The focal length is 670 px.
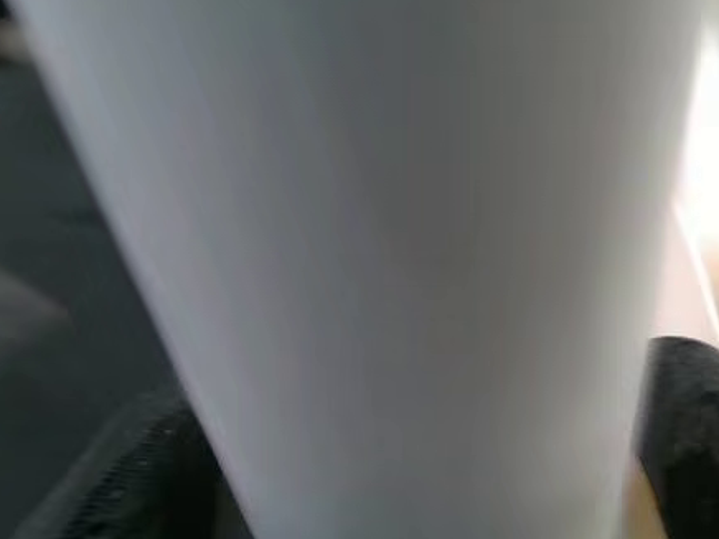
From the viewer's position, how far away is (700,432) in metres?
0.072

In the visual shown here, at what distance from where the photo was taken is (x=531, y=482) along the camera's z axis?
0.060m

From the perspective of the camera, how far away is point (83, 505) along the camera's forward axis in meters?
0.064

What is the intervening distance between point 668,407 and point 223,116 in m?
0.060

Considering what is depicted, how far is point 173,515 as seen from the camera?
0.218 ft

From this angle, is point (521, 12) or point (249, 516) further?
point (249, 516)

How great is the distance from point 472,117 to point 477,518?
3.5cm

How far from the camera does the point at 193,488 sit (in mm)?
69

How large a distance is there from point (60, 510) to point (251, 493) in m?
0.018

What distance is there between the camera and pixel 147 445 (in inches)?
2.77

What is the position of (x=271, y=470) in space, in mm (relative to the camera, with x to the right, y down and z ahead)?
(-8, 19, 63)

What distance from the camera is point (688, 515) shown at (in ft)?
0.236

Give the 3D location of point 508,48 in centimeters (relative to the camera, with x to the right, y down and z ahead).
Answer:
(1.1, -1.5, 4.8)

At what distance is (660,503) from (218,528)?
51mm

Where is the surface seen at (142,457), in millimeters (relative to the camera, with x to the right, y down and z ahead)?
(-22, 19, 69)

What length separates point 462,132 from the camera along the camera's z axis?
0.162ft

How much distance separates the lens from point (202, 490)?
0.231ft
